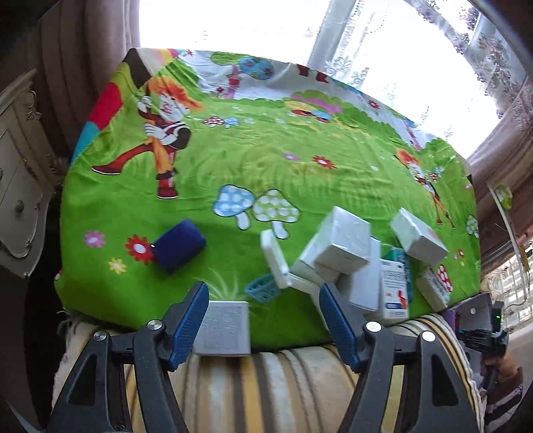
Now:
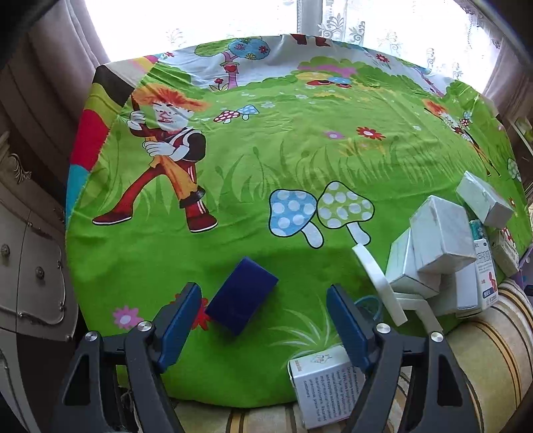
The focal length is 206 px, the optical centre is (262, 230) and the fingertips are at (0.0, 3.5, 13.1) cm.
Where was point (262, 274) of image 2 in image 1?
[194, 233]
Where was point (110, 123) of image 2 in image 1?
[125, 99]
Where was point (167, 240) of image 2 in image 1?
[140, 198]
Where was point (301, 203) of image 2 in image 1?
[243, 197]
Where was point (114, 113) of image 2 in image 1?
[130, 92]
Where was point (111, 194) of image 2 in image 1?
[110, 153]
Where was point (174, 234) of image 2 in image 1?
[146, 195]
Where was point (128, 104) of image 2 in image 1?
[143, 88]
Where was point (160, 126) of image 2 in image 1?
[161, 114]
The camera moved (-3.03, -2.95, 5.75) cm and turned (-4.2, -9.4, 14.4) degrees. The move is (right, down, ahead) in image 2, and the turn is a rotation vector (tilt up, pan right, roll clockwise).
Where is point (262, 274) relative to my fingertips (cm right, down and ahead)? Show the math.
Match in image 1: (194, 233)
Lens distortion: small
Corrected for the turn = (194, 233) rotated by (4.2, 9.4, -14.4) degrees = (230, 230)
Shift in y = 230 − 274 = -44 px
Pixels from centre = 230 − 230 = 0 px
Depth = (focal length × move down − pixels from centre × move ahead) ÷ shift = (206 × (-2.95) − 0 × 5.75) ÷ (-44) = (-607.7 − 0) ÷ (-44) = -607.7 ÷ (-44) = 13.8 cm
Right of the camera = (x − centre x) × depth ÷ focal length = (262 − 262) × 13.8 ÷ 206 = 0.0 cm
Down from the camera = (y − centre y) × depth ÷ focal length = (274 − 230) × 13.8 ÷ 206 = 2.9 cm
From the fingertips = (right, down, depth) − fingertips = (0.0, 2.9, 13.8) − (0.0, 3.5, 13.1) = (0.0, -0.6, 0.7) cm
Would the fingertips close on that exact spot? maybe
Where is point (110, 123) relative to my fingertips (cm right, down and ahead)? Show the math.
Match in image 1: (125, 99)
Lens distortion: too large to triangulate
Depth ≈ 16.5 cm
Right of the camera ≈ -17.6 cm
Down from the camera ≈ -12.4 cm
From the fingertips = (right, down, depth) − fingertips = (-17.6, -12.4, 16.5) − (0.0, 3.5, 13.1) = (-17.6, -15.9, 3.4) cm
Would the fingertips close on that exact spot? no
